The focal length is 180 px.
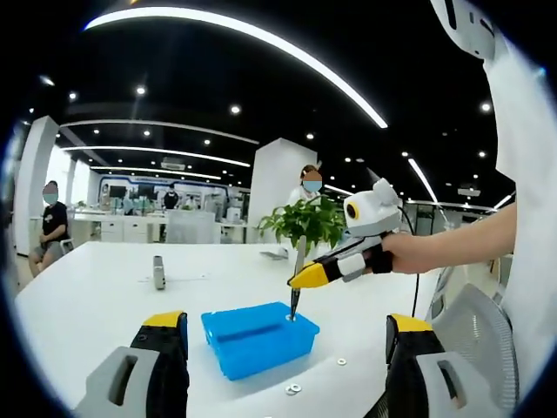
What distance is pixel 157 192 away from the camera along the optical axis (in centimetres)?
412.6

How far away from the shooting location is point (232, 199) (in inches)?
189.52

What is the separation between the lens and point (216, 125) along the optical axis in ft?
9.989

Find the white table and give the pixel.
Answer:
[97,300]

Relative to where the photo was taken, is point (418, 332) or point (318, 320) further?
point (318, 320)

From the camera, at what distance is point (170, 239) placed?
4.591ft

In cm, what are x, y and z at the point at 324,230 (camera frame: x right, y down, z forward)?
(14.9, 1.7, 77.4)

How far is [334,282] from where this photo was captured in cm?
65.7

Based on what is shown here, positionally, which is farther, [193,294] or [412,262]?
[193,294]

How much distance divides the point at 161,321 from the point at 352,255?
20.9 centimetres

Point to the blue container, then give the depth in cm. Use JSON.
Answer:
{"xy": [259, 337], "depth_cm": 29.8}

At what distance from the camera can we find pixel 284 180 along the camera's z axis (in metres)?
3.166

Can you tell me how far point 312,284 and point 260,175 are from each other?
3523mm

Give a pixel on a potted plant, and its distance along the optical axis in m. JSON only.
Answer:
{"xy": [305, 221], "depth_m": 0.762}

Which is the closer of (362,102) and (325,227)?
(325,227)

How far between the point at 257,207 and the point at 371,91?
2791mm

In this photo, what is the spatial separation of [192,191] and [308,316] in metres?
5.223

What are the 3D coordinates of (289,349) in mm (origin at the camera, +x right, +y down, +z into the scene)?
(0, 186, 233)

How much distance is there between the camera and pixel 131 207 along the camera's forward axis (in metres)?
3.614

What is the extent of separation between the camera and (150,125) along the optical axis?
2607 millimetres
